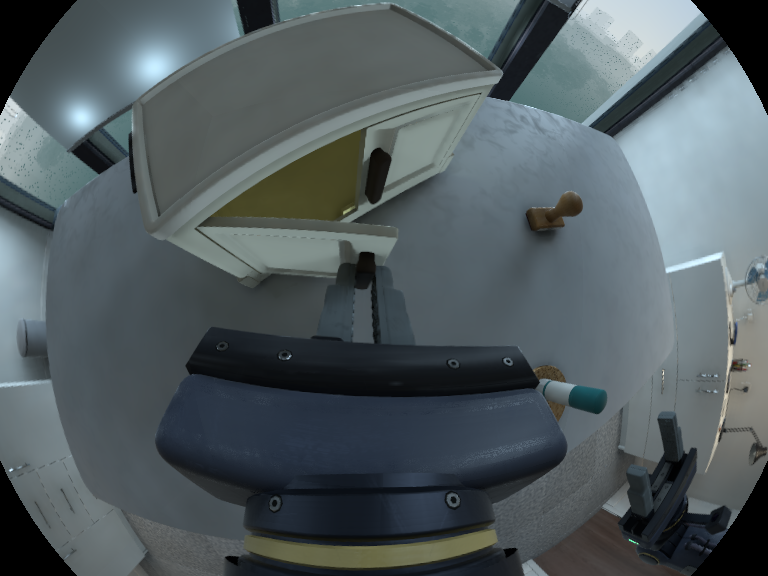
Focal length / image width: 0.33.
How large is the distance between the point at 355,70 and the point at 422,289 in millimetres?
206

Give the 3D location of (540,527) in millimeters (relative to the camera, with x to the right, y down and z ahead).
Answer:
(1050, 1607, 911)

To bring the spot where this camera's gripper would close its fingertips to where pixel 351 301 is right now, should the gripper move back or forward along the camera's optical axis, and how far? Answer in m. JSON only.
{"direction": "back", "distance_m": 0.043}

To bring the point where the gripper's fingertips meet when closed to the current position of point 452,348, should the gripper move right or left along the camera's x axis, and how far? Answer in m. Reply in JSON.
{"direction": "right", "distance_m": 0.036}

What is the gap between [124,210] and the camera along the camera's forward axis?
219 mm

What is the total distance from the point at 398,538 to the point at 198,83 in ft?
0.78

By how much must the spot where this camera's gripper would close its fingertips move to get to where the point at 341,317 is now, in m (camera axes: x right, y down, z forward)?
(-0.005, 0.019, -0.057)

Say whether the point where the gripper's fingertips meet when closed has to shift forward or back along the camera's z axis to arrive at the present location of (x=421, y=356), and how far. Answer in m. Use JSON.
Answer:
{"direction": "back", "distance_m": 0.088}

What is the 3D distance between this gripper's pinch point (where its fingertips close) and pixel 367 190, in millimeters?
85

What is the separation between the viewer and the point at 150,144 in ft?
0.30

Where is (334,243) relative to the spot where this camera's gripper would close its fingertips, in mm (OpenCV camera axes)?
(-14, -18, -28)

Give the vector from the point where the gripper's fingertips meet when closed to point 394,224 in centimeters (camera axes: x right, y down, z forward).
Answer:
(2.4, -6.1, 10.3)

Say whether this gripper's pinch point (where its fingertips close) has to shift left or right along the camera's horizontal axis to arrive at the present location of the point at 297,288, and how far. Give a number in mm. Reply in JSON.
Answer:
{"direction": "left", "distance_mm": 73}

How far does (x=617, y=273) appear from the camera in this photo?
31.5 centimetres

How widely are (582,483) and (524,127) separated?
2111 mm

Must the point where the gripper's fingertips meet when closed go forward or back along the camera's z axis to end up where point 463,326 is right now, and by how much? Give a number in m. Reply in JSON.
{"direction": "forward", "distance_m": 0.096}

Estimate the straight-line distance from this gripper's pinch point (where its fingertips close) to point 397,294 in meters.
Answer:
0.04

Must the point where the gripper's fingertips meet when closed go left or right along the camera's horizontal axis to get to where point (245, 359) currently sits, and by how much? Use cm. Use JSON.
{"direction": "left", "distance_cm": 2.6}

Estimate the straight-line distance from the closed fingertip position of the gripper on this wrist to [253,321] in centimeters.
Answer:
14.1

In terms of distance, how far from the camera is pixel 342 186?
0.26 meters
